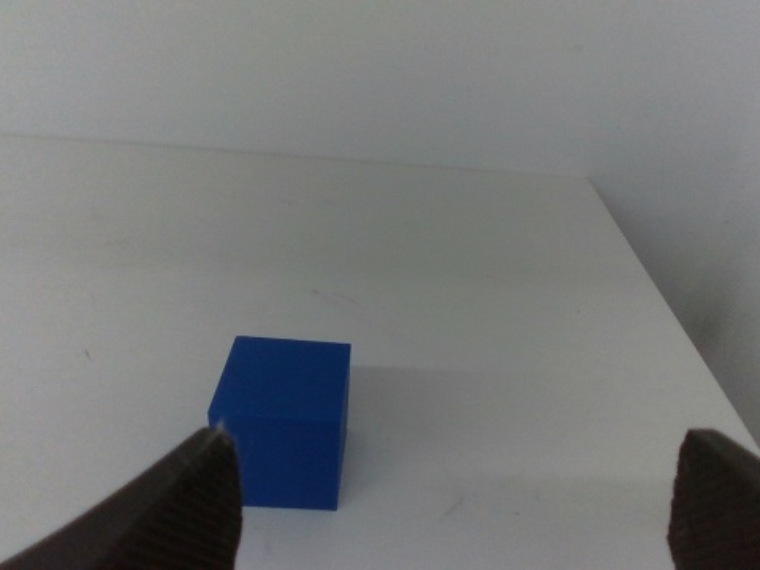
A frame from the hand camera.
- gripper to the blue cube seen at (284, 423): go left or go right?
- left
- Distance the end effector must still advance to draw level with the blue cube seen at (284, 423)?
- ~0.134 m
